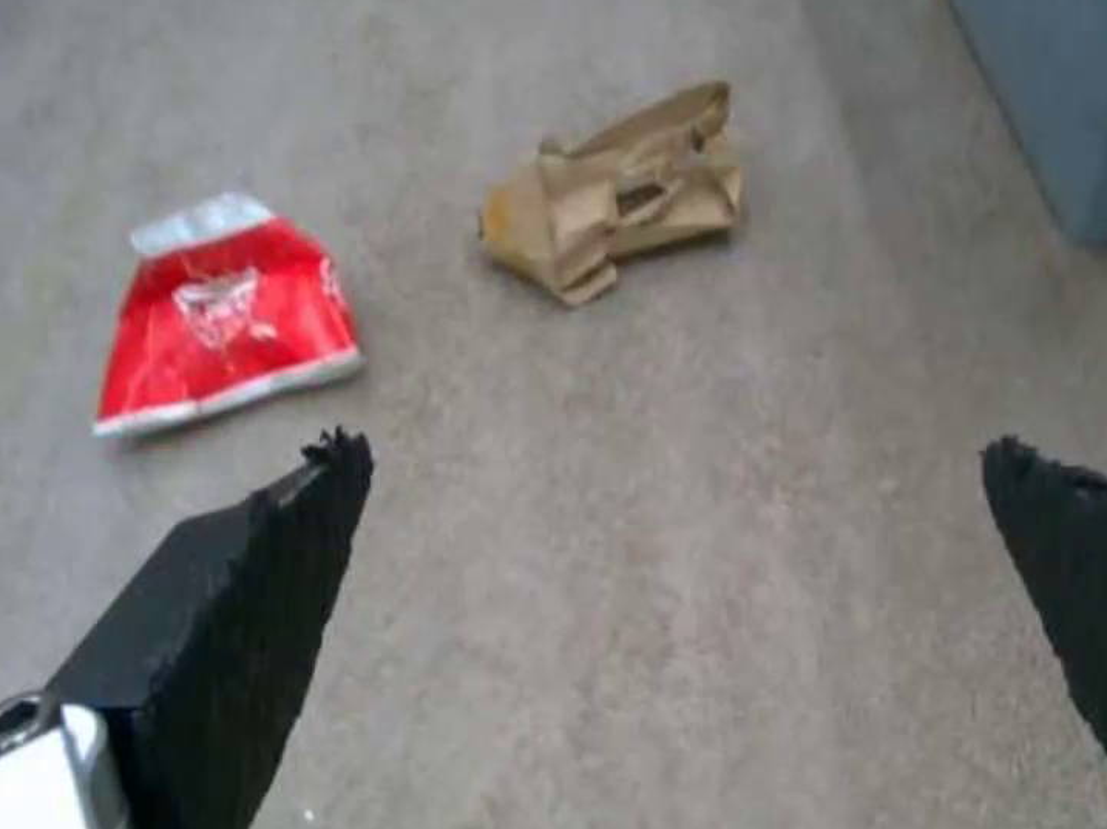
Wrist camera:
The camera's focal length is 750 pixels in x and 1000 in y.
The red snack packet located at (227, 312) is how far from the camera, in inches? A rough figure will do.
About 18 in.
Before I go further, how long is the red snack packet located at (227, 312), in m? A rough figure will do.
I'd put the red snack packet located at (227, 312) at 0.14 m.
